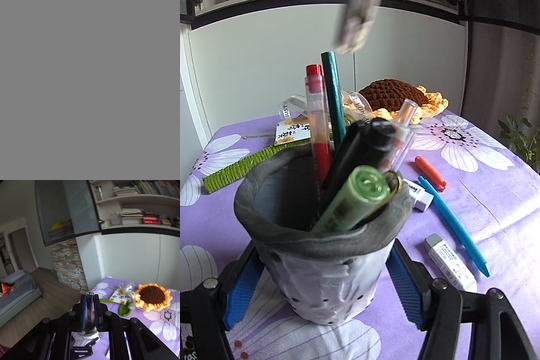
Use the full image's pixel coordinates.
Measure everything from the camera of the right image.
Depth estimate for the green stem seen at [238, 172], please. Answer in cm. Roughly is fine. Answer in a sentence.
The green stem seen at [238, 172] sits 23 cm from the camera.
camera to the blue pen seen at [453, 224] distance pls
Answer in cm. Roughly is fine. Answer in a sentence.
The blue pen seen at [453, 224] is at a depth of 19 cm.
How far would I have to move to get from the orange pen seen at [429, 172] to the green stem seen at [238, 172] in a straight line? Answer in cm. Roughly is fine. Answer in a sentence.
Taking depth into account, the orange pen seen at [429, 172] and the green stem seen at [238, 172] are 24 cm apart.
